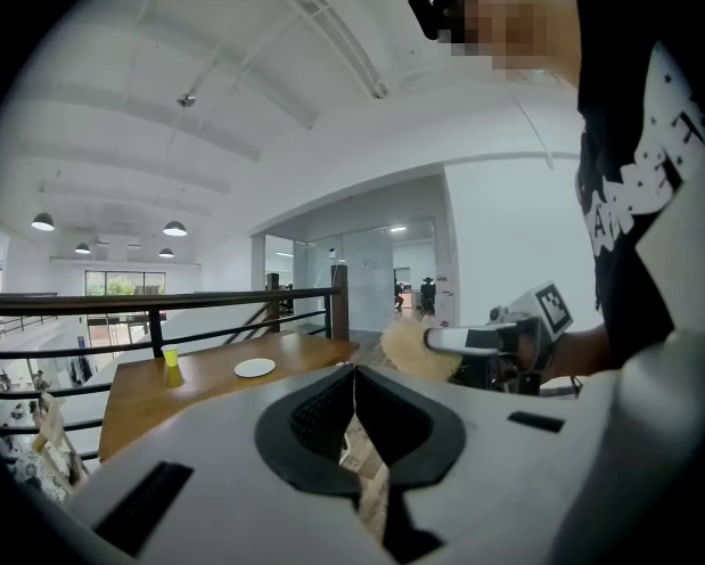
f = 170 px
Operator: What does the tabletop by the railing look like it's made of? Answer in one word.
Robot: Wood
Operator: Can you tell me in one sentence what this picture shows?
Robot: A wide-angle view from a gripper shows a wooden table with a white plate and a yellow-green cup beside a dark railing, with a person in a black and white shirt on the right, inside a bright white building.
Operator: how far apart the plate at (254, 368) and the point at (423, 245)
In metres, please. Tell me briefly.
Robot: They're about 3.91 m apart.
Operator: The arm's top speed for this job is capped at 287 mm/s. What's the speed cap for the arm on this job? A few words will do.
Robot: 287 mm/s
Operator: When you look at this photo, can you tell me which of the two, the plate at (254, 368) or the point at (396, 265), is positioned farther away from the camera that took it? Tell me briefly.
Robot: It would be the point at (396, 265).
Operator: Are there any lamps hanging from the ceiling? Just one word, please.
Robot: Yes
